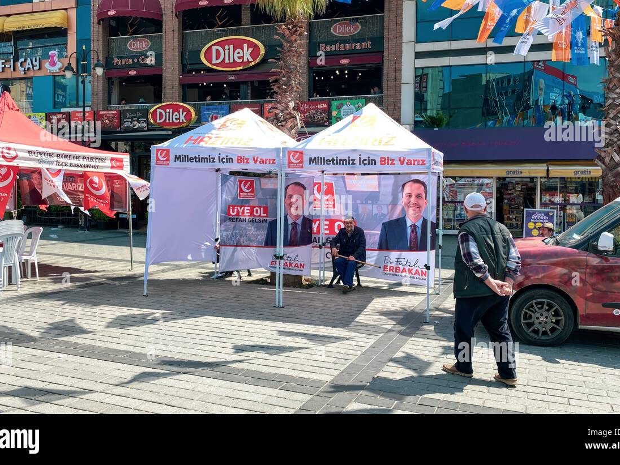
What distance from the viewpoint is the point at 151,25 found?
29.2m

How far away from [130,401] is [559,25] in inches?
438

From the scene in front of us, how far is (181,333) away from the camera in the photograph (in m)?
7.27

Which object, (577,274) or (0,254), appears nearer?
(577,274)

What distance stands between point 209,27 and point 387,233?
21.7m

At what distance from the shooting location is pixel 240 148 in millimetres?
9112

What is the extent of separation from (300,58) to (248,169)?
453 centimetres

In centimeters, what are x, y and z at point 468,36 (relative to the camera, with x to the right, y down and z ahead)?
(651, -804, 2248)

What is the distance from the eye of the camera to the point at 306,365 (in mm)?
5924

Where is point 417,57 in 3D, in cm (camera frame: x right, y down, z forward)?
(460, -747, 2344)

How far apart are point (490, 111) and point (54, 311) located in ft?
61.9

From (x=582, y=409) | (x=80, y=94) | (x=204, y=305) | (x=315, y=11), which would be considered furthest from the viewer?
(x=80, y=94)

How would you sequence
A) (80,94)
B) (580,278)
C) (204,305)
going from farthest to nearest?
1. (80,94)
2. (204,305)
3. (580,278)

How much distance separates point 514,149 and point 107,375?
19414 mm

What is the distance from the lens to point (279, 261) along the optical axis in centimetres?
893

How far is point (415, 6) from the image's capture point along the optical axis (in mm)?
23348

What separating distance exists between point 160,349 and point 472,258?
3.72 meters

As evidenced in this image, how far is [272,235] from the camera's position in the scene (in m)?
10.9

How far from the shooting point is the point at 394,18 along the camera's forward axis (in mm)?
23600

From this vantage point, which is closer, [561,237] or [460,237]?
[460,237]

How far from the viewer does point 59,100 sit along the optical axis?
29.5 metres

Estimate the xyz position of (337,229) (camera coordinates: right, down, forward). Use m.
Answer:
(0.56, -0.07, 11.01)

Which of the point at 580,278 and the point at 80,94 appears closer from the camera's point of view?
the point at 580,278
